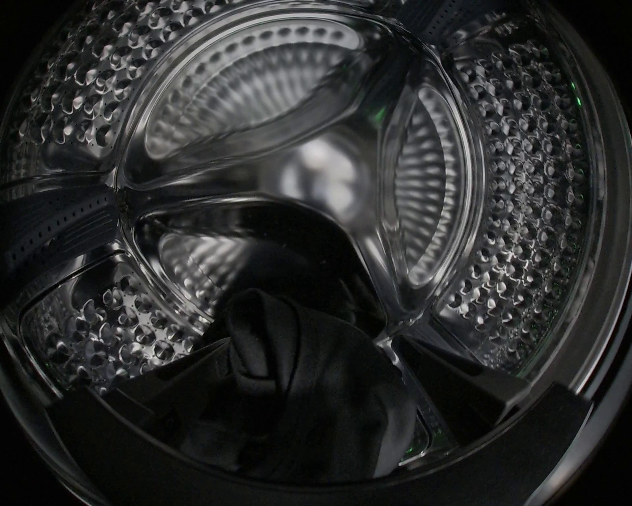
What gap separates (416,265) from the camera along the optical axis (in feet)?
0.767

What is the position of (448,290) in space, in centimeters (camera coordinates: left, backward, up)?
(-20.7, -22.1, -6.1)

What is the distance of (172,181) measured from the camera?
0.450 feet

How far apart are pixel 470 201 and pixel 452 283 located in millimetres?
130

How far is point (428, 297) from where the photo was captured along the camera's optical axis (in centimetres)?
24.5

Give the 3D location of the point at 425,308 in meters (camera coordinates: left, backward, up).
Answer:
(-0.181, -0.245, -0.094)

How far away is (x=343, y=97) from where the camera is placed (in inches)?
4.93

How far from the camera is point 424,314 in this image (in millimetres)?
239

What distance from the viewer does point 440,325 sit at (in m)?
0.208

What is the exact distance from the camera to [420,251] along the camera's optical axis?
230 millimetres

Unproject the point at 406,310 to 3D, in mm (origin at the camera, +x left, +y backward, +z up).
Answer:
(-138, -233, -89)

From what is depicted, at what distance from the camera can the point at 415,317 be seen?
23.7 cm

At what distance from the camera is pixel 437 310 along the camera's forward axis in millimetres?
225
